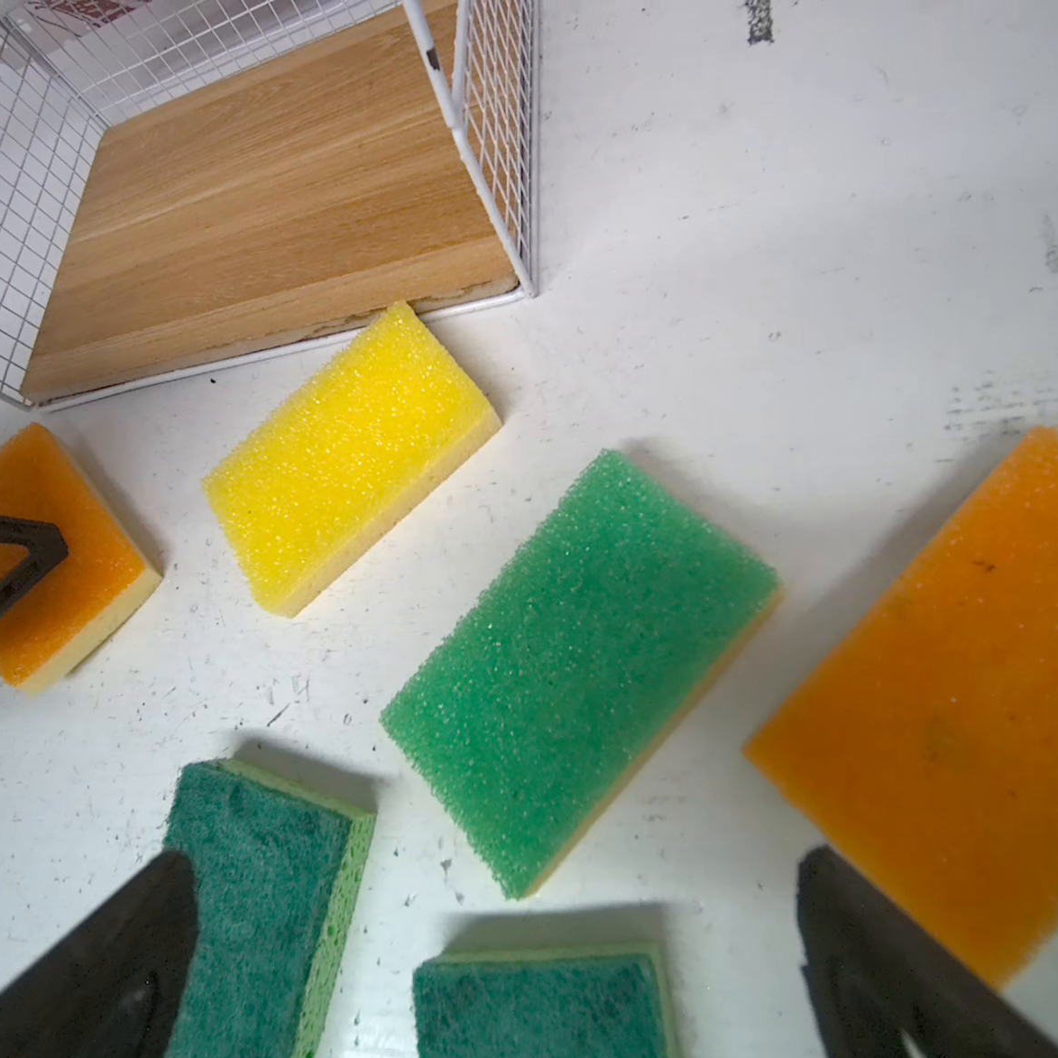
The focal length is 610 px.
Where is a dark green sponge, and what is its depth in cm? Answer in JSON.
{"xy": [520, 1016], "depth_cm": 16.2}
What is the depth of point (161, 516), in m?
0.29
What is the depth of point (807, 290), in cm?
21.8
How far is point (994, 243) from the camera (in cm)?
20.0
